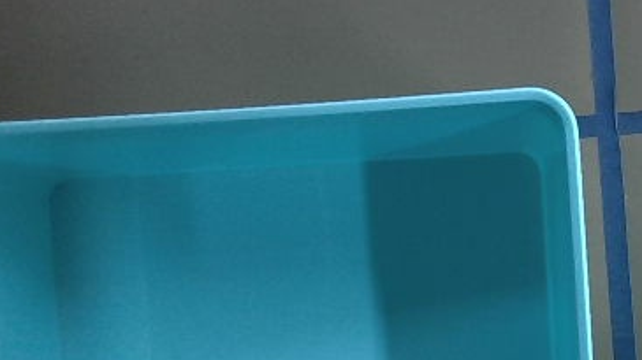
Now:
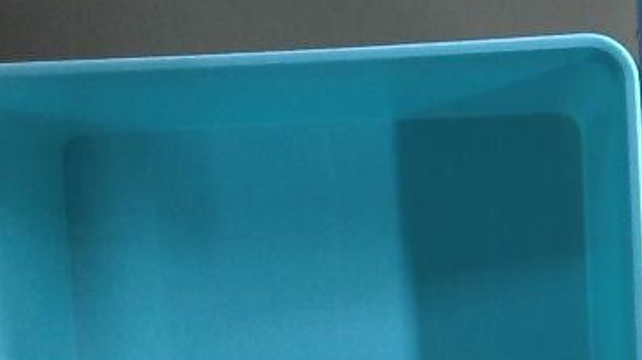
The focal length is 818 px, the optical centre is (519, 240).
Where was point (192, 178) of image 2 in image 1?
[174, 218]
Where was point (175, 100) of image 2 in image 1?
[153, 149]
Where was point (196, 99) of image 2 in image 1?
[173, 147]
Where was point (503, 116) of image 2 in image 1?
[468, 156]
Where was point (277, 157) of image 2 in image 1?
[254, 197]
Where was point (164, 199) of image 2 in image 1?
[148, 239]
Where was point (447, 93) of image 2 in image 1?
[410, 138]
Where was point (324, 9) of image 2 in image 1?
[297, 58]
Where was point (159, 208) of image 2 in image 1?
[143, 247]
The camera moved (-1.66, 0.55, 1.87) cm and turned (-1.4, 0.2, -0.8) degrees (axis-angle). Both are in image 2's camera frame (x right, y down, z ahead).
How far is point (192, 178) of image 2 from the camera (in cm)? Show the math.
Match in image 1: (174, 218)
Lens distortion: small
Corrected for the turn = (174, 218) rotated by (1.4, -0.2, 0.8) degrees = (171, 193)
Shift in x = 171 − 192 = -21 px
Pixels from centre = 171 − 519 = -348 px
Depth = (focal length × move right − pixels from centre × move ahead) ÷ shift = (818 × (-1.66) − (-348) × 1.87) ÷ (-21) = (-1357.88 − (-650.76)) ÷ (-21) = -707.12 ÷ (-21) = 33.7 cm
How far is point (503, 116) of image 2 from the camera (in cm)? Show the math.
Match in image 1: (468, 156)
Lens distortion: small
Corrected for the turn = (468, 156) rotated by (1.4, -0.2, 0.8) degrees = (466, 135)
Shift in x = 466 − 503 = -37 px
Pixels from centre = 466 − 519 = -53 px
Depth = (focal length × move right − pixels from centre × move ahead) ÷ shift = (818 × (-1.66) − (-53) × 1.87) ÷ (-37) = (-1357.88 − (-99.11)) ÷ (-37) = -1258.77 ÷ (-37) = 34.0 cm
